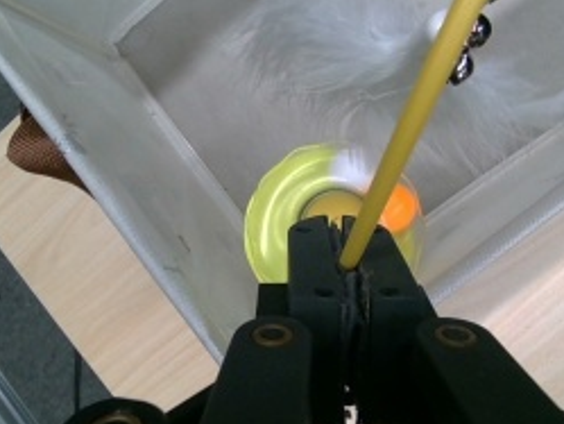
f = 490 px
Input: Of the point at (62, 157) and the point at (361, 80), is the latter farther from the camera?
Output: Yes
Input: Of the point at (180, 214) and the point at (415, 348), is the latter farther from the camera?
Output: No
Input: Of the point at (155, 327) and the point at (21, 359), is the latter farther from the camera?
Output: Yes
Input: The point at (82, 105) is how far from the camera (cm)? Tell me briefly.
Output: Somewhere near 26.0 centimetres.
Input: Please estimate how far the point at (415, 348) lies from the point at (82, 105). (in cm) Answer in a sentence.
Output: My estimate is 23.7 centimetres.
